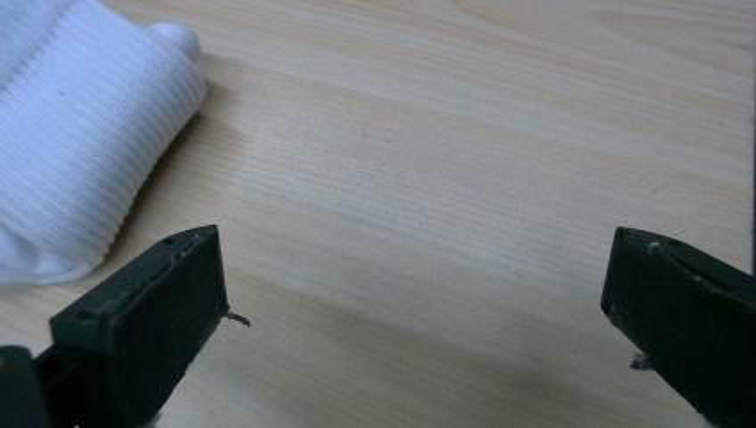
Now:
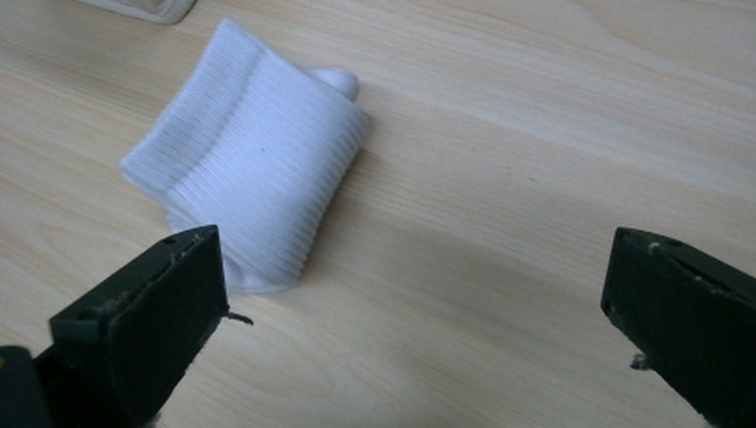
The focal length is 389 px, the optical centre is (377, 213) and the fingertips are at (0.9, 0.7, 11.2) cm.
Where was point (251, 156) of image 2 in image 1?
[51, 103]
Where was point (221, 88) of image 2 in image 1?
[20, 27]
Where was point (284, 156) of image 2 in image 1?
[93, 102]
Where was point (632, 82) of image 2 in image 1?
[482, 49]
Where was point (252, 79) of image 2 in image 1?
[62, 21]
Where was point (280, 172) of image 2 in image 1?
[88, 120]
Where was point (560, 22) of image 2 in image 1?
[414, 1]
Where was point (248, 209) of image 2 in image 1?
[40, 165]
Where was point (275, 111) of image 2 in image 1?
[86, 54]
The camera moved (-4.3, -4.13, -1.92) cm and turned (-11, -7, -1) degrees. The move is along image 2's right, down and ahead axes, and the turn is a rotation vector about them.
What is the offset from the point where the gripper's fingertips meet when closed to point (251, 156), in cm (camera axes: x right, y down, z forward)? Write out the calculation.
Match in image 1: (51, 103)
Lens distortion: small
Without the rotation = (51, 103) rotated by (11, 7, 1) degrees = (107, 26)
Disparity in x = 107 - 251 = -144 px
Pixels from centre = 107 - 377 = -270 px
Depth = (focal length * move right - pixels from centre * move ahead) / disparity = (389 * (-4.3) - (-270) * (-1.92)) / (-144) = (-1672.7 - 518.4) / (-144) = -2191.1 / (-144) = 15.2 cm
Right of the camera = (x - centre x) * depth / focal length = (251 - 377) * 15.2 / 389 = -4.9 cm
Down from the camera = (y - centre y) * depth / focal length = (156 - 213) * 15.2 / 389 = -2.2 cm
From the fingertips = (right, down, depth) - fingertips = (-4.9, -2.2, 15.2) - (0.9, 0.7, 11.2) = (-5.8, -2.9, 4.0) cm
Between the fingers? no
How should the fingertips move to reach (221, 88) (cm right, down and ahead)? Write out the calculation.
Match in image 1: (20, 27)
Lens distortion: small
Without the rotation = (20, 27) rotated by (11, 7, 1) degrees = (69, -56)
Disparity in x = 69 - 221 = -152 px
Pixels from centre = 69 - 377 = -308 px
Depth = (focal length * move right - pixels from centre * move ahead) / disparity = (389 * (-4.3) - (-308) * (-1.92)) / (-152) = (-1672.7 - 591.36) / (-152) = -2264.06 / (-152) = 14.9 cm
Right of the camera = (x - centre x) * depth / focal length = (221 - 377) * 14.9 / 389 = -6.0 cm
Down from the camera = (y - centre y) * depth / focal length = (88 - 213) * 14.9 / 389 = -4.8 cm
From the fingertips = (right, down, depth) - fingertips = (-6.0, -4.8, 14.9) - (0.9, 0.7, 11.2) = (-6.9, -5.5, 3.7) cm
Between the fingers? no
